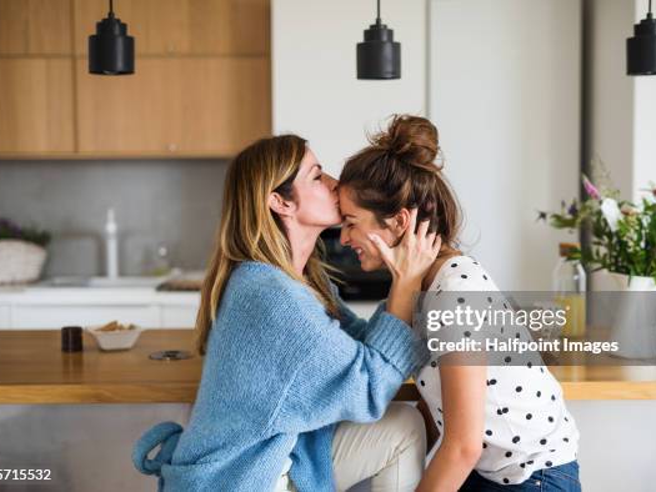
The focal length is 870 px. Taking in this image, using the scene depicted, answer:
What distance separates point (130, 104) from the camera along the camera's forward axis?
14.4 feet

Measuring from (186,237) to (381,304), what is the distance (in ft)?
9.62

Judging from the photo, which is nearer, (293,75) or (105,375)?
(105,375)

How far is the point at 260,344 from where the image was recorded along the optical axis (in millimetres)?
1801

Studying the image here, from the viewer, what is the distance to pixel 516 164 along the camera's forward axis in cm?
425

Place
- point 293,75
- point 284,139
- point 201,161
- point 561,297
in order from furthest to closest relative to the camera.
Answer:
1. point 201,161
2. point 293,75
3. point 561,297
4. point 284,139

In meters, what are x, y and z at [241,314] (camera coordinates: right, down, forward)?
(-0.18, 0.14, 1.84)

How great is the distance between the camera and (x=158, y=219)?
492cm

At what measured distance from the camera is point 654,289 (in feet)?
7.67

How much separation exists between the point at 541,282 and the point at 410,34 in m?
1.37

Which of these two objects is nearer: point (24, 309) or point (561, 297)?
point (561, 297)

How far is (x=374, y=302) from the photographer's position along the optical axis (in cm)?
422

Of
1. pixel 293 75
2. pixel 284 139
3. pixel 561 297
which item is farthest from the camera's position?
pixel 293 75

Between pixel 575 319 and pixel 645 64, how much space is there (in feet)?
2.44

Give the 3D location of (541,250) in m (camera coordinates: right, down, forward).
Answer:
(1.06, 0.02, 4.27)

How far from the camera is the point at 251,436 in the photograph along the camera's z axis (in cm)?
180

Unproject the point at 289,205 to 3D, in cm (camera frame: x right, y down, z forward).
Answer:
(-9, -10, 204)

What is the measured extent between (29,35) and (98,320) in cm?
149

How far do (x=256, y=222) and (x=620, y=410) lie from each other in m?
1.08

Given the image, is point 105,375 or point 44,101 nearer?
point 105,375

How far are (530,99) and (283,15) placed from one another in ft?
4.15

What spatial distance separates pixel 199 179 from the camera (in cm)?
490

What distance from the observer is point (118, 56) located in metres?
2.40
